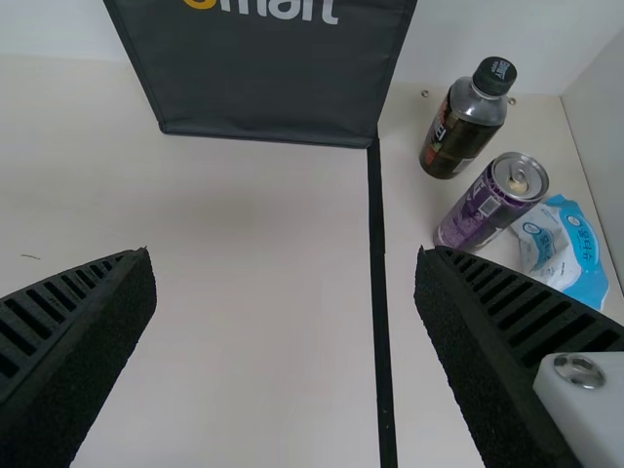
1. For this image, is the dark bottle @ 468,117 less than 1000mm away from the camera?
yes
2. Give me the range from the camera to point 376,208. Reply in plain English.
Point 376,208 is at a depth of 501mm.
3. Compare the depth of point 98,79 and the blue-and-white packet @ 574,249; which is closer to the camera? Reply in plain English.
In the depth comparison of point 98,79 and the blue-and-white packet @ 574,249, the closer one is the blue-and-white packet @ 574,249.
4. Looking at this photo, what's the depth of point 241,146? Reply in plain English.
Point 241,146 is at a depth of 526mm.
